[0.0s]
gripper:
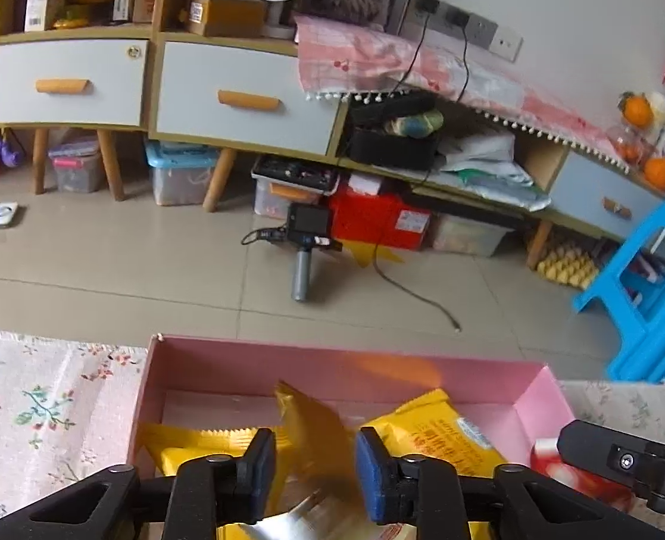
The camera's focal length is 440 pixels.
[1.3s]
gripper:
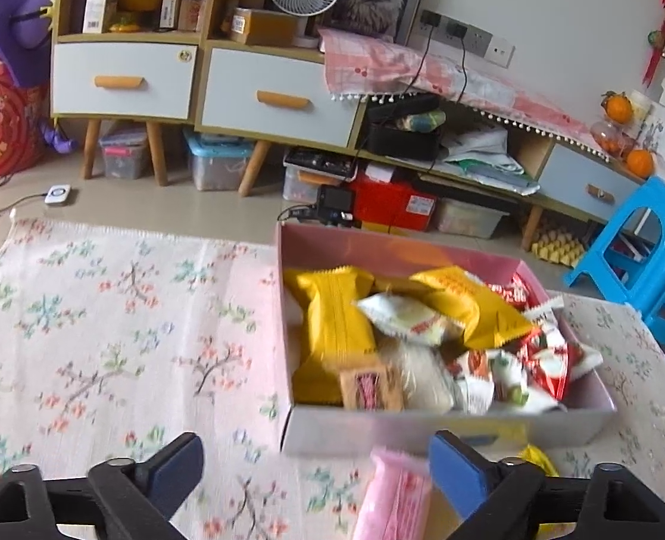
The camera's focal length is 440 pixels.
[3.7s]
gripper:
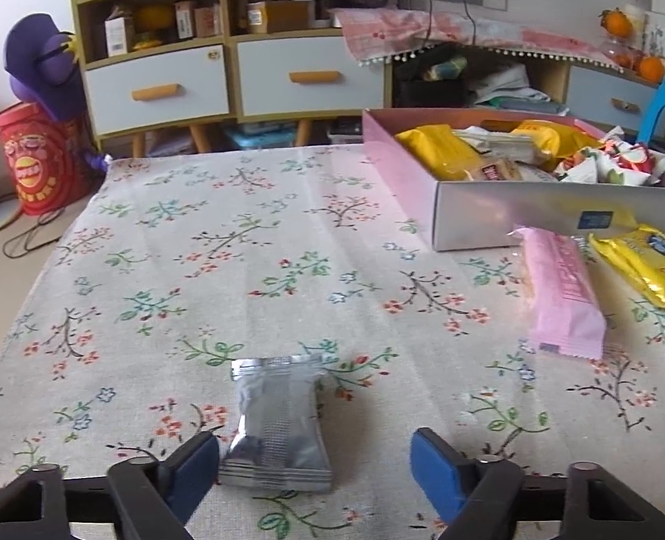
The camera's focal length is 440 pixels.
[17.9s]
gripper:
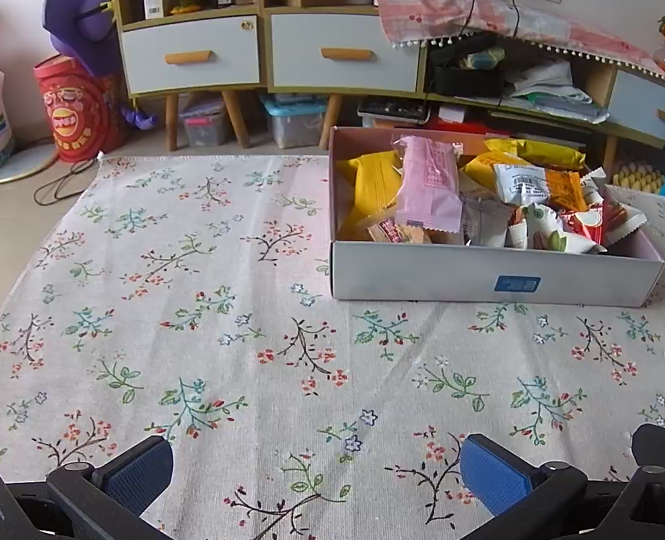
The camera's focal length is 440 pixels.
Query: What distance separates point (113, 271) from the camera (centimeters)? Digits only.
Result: 31.6
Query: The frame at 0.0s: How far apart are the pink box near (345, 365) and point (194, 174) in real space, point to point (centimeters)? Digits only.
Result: 82.7
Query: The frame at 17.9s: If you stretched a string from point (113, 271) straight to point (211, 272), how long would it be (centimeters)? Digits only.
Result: 8.2
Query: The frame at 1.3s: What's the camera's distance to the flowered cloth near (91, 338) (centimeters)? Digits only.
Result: 27.9
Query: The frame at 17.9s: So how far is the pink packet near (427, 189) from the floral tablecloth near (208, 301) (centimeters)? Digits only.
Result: 16.0
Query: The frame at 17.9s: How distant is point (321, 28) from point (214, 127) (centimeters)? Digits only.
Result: 42.0
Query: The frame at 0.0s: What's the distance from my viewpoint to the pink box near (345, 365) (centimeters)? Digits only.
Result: 24.5
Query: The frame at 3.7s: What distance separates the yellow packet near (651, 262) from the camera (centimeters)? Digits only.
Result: 21.9
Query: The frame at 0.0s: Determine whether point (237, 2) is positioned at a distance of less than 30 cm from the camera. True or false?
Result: False
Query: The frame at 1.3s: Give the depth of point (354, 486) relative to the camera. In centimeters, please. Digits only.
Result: 23.9
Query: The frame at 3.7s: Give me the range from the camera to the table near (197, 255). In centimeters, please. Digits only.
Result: 27.4
